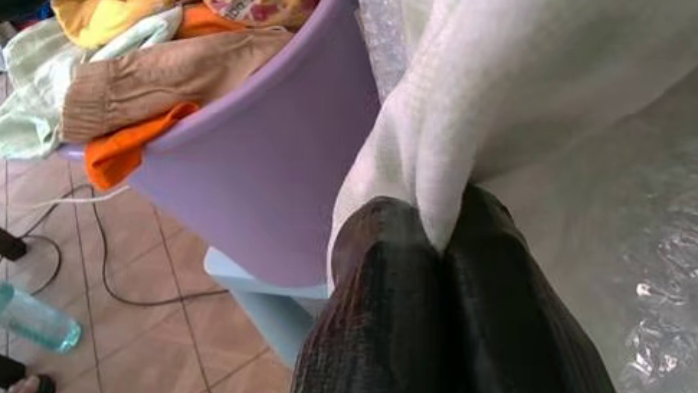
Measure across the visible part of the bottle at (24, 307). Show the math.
Actual size: about 7.3 cm
Edge pixels: (12, 331), (31, 294)
Size in pixels = sqrt((31 - 12)^2 + (331 - 294)^2) = 42 px
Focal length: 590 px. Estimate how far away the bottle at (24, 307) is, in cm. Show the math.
Distance = focal length * actual size / size in pixels = 590 * 7.3 / 42 = 102.5 cm
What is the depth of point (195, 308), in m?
1.092
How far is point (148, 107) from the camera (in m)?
0.438
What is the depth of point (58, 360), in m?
1.141
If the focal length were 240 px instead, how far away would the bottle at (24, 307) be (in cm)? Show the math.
Distance = focal length * actual size / size in pixels = 240 * 7.3 / 42 = 41.7 cm
